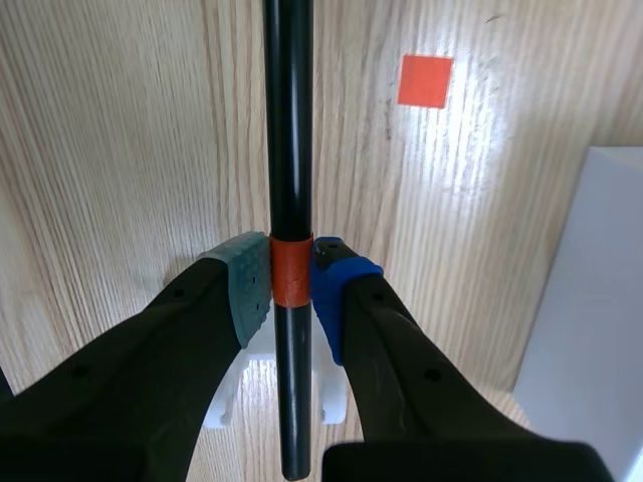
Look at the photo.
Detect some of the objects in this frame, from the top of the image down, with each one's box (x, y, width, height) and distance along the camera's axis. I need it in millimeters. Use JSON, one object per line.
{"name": "orange square sticker", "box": [398, 55, 55, 53], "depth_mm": 155}
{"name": "white box", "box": [514, 148, 129, 332], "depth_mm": 174}
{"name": "white plastic holder", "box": [203, 302, 144, 127], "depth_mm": 154}

